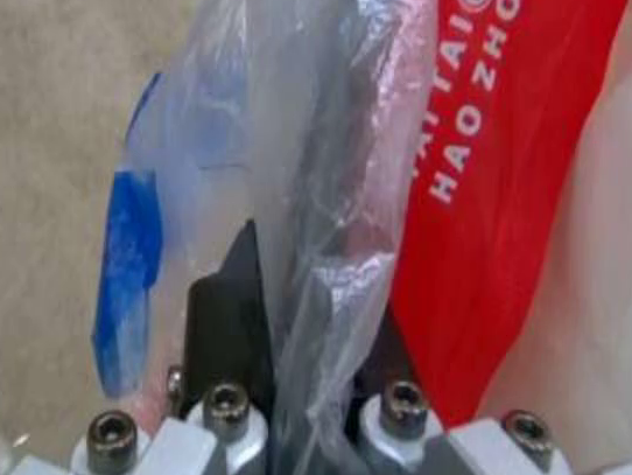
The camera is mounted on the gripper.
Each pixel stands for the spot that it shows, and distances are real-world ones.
| d(pixel column 4, row 252, pixel column 5, row 409) | 129 mm |
| camera-to-pixel column 22, row 383 distance | 492 mm |
| pixel column 145, row 36 compared to pixel column 2, row 93, nearer | pixel column 2, row 93 |
| pixel column 36, row 271 to pixel column 22, row 383 straight line | 95 mm |
| closest between pixel column 19, row 236 and pixel column 5, row 409 | pixel column 5, row 409 |
